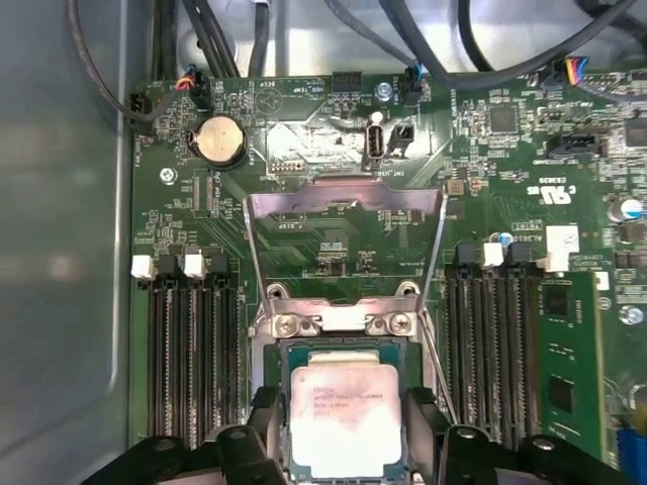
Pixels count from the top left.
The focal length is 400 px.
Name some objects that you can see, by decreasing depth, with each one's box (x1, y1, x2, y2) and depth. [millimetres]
black cable: [161, 0, 178, 80]; 194 mm
black cable: [325, 0, 415, 66]; 192 mm
black cable: [248, 3, 270, 78]; 190 mm
black cable: [197, 0, 241, 78]; 189 mm
black cable: [182, 0, 225, 78]; 188 mm
black cable: [457, 0, 493, 72]; 181 mm
black memory slot: [174, 286, 191, 444]; 166 mm
black memory slot: [148, 286, 162, 435]; 166 mm
black memory slot: [447, 278, 465, 422]; 165 mm
black memory slot: [155, 288, 169, 434]; 165 mm
black memory slot: [472, 278, 489, 428]; 164 mm
black memory slot: [482, 273, 501, 442]; 164 mm
black memory slot: [458, 273, 476, 425]; 163 mm
black memory slot: [495, 278, 514, 449]; 163 mm
black memory slot: [506, 274, 525, 449]; 162 mm
green motherboard: [130, 73, 647, 463]; 159 mm
black cable: [379, 0, 637, 90]; 135 mm

